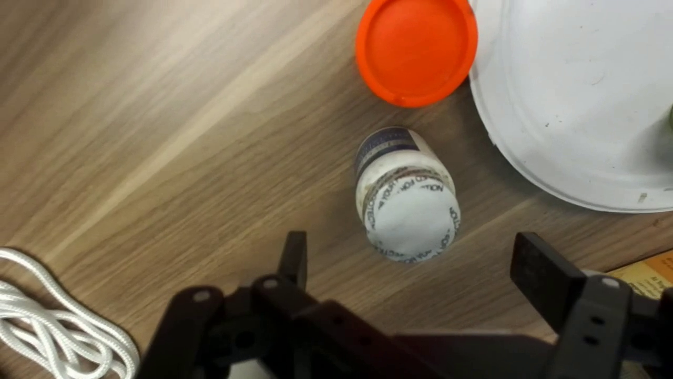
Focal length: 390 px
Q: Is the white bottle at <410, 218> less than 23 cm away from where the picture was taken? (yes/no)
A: Yes
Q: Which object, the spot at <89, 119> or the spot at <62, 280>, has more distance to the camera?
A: The spot at <62, 280>
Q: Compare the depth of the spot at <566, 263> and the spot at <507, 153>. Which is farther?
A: The spot at <507, 153>
